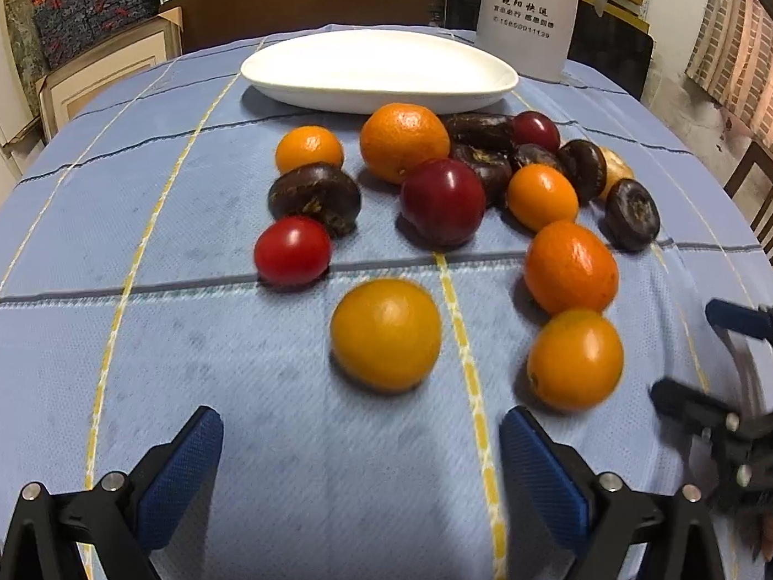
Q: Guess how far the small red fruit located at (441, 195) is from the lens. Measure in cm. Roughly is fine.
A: Roughly 13 cm.
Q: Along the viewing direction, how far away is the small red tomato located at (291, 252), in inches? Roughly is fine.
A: Roughly 5 in.
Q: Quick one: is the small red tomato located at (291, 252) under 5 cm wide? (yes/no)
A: Yes.
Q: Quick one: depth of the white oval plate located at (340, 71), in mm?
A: Roughly 280 mm.
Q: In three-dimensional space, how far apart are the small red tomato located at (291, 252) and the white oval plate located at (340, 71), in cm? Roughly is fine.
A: Roughly 27 cm.
